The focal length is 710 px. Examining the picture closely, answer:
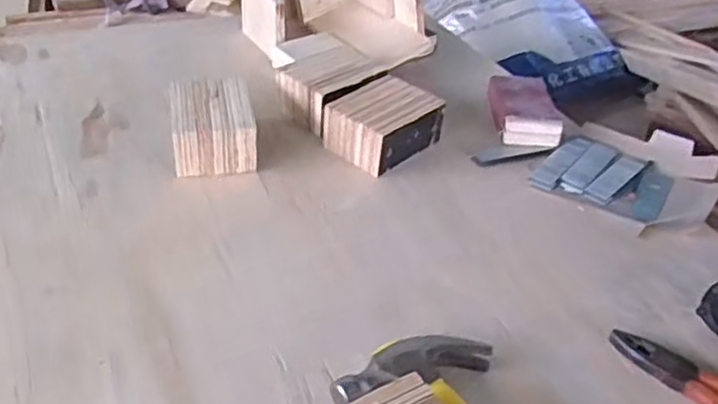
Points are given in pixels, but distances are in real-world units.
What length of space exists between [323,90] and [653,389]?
0.493 metres

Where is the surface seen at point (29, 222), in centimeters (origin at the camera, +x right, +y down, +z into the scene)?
(-34.1, 2.2, 73.7)

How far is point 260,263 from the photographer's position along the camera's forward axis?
71.0 centimetres

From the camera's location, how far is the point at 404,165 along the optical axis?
2.827 ft

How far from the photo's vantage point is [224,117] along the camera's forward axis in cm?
81.1

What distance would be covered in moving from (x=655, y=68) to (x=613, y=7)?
0.511 m

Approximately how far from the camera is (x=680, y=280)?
2.404 feet

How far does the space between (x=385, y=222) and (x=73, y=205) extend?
1.104ft

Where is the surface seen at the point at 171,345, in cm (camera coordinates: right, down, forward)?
(-16.2, 12.5, 61.8)

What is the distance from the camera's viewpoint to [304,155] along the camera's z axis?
86.8cm

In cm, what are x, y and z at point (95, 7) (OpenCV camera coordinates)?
(-65.8, -48.5, 177.8)

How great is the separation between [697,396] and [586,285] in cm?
15.1

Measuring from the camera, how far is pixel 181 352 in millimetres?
613

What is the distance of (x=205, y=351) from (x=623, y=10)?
66.84 inches

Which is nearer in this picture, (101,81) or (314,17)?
(101,81)

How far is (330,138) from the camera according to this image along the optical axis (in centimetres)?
86.5

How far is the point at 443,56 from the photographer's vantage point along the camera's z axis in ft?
3.612

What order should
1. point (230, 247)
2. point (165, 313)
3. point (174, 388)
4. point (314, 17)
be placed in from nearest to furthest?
point (174, 388) < point (165, 313) < point (230, 247) < point (314, 17)

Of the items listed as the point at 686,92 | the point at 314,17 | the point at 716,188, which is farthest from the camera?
the point at 686,92

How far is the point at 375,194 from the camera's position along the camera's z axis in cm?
80.1

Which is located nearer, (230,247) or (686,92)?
(230,247)

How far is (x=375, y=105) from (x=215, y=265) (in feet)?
0.914

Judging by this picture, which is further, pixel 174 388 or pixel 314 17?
pixel 314 17
